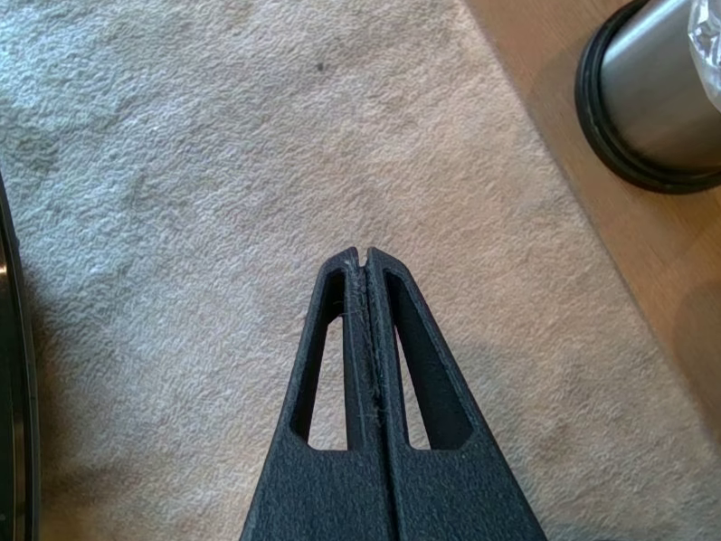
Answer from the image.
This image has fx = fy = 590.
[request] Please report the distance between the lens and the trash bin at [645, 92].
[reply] ~64 centimeters
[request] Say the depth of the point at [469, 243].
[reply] ~69 centimeters
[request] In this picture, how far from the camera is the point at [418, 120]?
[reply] ~70 centimeters
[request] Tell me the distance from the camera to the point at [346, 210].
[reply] ~68 centimeters
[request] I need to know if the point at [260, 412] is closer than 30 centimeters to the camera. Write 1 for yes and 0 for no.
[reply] 0
